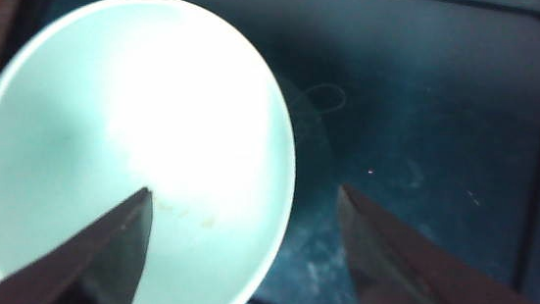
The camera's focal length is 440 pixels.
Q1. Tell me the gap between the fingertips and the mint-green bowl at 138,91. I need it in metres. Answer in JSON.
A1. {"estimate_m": 0.099}

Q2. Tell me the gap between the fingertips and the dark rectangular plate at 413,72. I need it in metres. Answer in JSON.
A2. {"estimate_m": 0.100}

